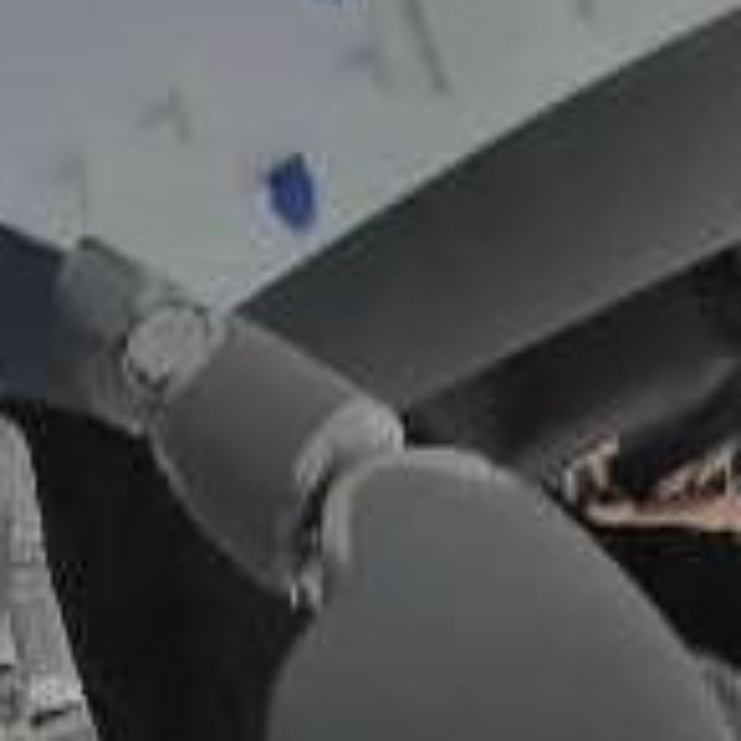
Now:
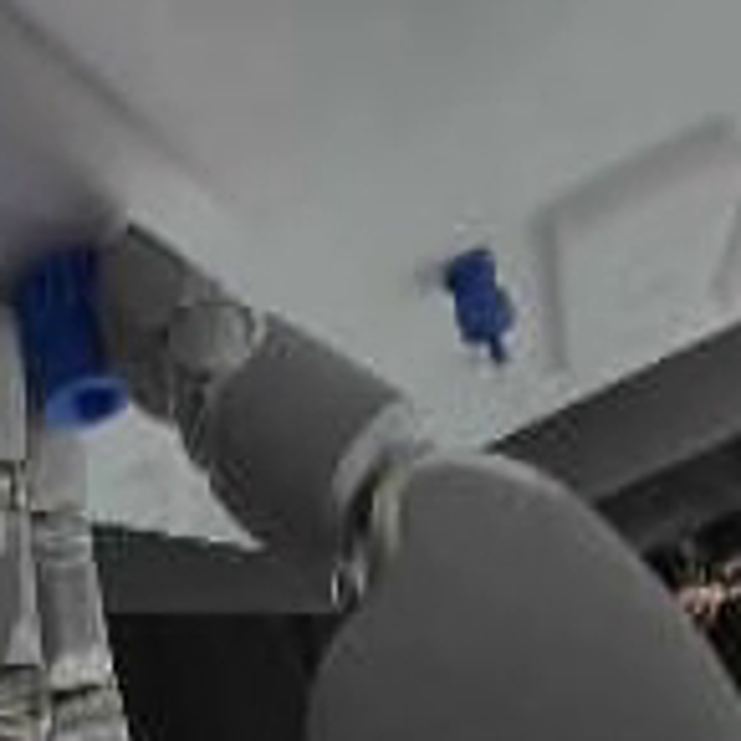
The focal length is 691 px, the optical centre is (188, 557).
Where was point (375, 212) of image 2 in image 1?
out of view
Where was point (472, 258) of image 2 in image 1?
out of view
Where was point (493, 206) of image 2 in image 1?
out of view
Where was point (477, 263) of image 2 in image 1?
out of view
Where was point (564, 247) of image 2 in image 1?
out of view
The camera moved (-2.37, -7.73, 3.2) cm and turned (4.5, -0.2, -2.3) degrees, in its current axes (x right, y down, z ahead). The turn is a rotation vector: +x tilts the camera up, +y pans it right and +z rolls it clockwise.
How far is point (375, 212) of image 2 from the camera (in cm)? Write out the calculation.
In image 1: out of view, so can't triangulate
Estimated depth ≈ 12.8 cm
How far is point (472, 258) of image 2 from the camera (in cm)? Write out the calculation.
In image 1: out of view, so can't triangulate
Estimated depth ≈ 14.9 cm
